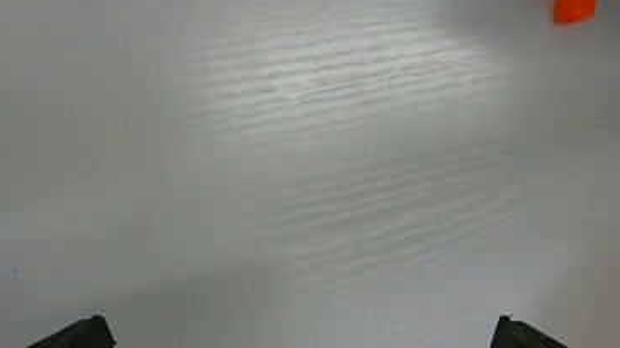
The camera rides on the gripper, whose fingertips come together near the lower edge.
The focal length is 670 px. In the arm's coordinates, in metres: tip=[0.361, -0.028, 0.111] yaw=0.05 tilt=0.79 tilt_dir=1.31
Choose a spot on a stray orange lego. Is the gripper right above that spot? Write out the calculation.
Stray orange lego: at (578, 5)
Spot straight below the gripper: (229, 269)
Offset right in the image ≈ 0.141 m
Offset up in the image ≈ 0.100 m
Image right, in the arm's axes = (cos(yaw), sin(yaw)) = (cos(0.05), sin(0.05)) = (0.999, 0.050)
Image up, in the arm's axes = (-sin(yaw), cos(yaw)) = (-0.050, 0.999)
Move = offset right × image right + offset up × image up = 0.141 × (0.999, 0.050) + 0.100 × (-0.050, 0.999) = (0.136, 0.107) m
Target = tip + move = (0.361, -0.028) + (0.136, 0.107) = (0.497, 0.079) m
Length of the move = √(0.136² + 0.107²) = 0.173 m
Lined up (within 0.02 m)? 0.173 ≥ 0.02, so no
